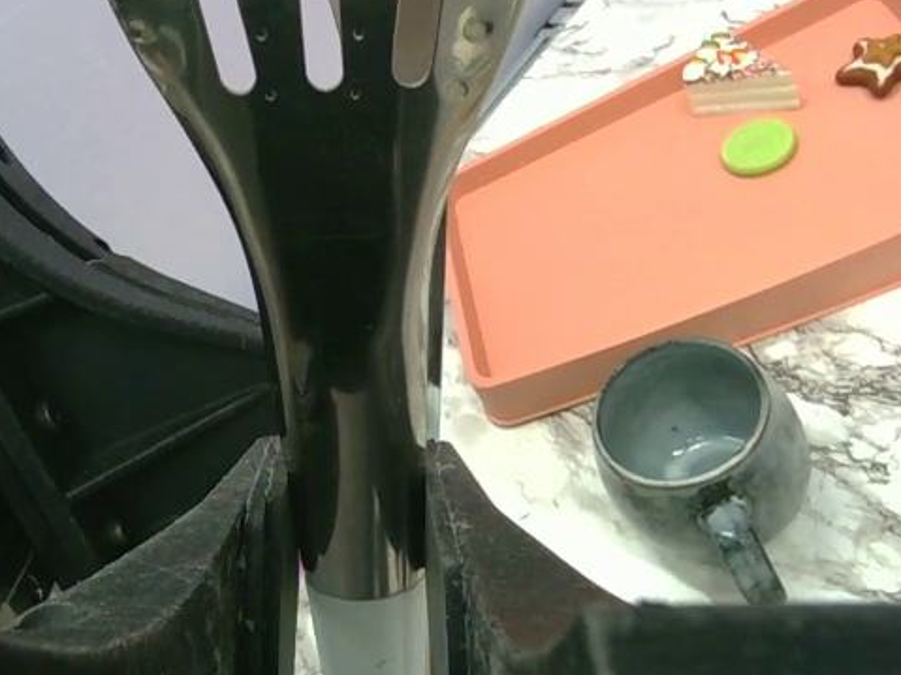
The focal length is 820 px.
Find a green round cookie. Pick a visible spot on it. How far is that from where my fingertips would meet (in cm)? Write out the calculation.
Where the fingertips would meet: at (360, 459), depth ≈ 14.9 cm
Green round cookie: at (758, 147), depth ≈ 51.7 cm
Ahead = object depth − fingertip depth = 51.7 − 14.9 = 36.8 cm
Right of the fingertips ≈ 24.0 cm
Down from the fingertips ≈ -15.1 cm
Distance = √(ahead² + right² + down²) = √(36.8² + 24.0² + (-15.1)²) = 46.5 cm
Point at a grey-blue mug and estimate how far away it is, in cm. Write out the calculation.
Location: (698, 489)
Opposite edges: (621, 368), (782, 528)
Apparent size = √((782 − 621)² + (528 − 368)²) = 227 px
Real size ≈ 10.3 cm
Distance = focal length × real size / apparent size = 820 × 10.3 / 227 = 37.2 cm
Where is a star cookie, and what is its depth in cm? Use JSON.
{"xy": [892, 59], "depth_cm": 49.1}
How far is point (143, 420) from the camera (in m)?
0.175
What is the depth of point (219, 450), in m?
0.179
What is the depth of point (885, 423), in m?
0.405
